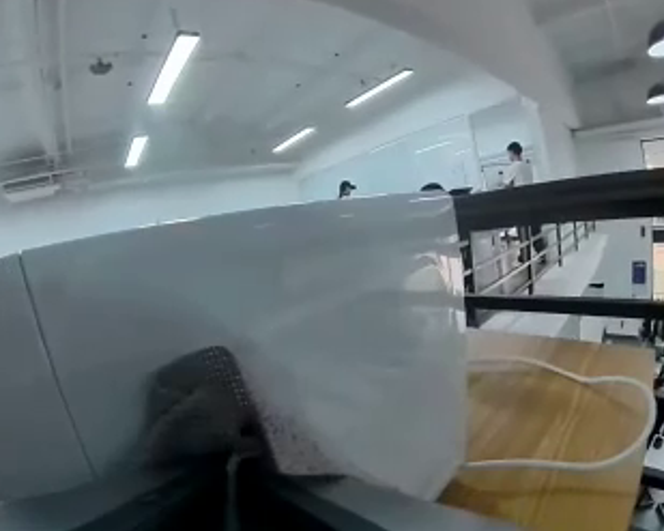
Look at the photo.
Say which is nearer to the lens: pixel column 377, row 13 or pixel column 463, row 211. The nearer one is pixel column 463, row 211.
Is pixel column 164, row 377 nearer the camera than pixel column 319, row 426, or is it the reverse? Going with pixel column 164, row 377.
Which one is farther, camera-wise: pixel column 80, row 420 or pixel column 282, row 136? Probably pixel column 282, row 136.
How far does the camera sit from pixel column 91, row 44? Maybe 2366 millimeters.
